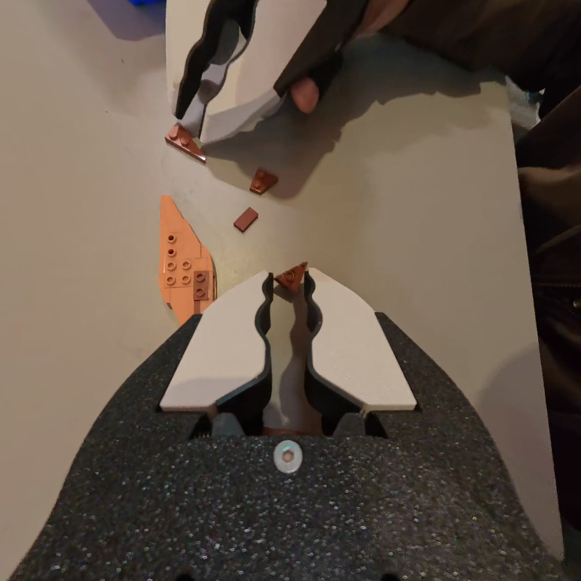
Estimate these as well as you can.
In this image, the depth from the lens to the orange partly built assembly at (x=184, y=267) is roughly 13.2cm.
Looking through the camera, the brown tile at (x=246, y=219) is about 15.5cm away.
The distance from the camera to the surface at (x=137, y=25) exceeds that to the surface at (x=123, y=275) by 3.5cm.
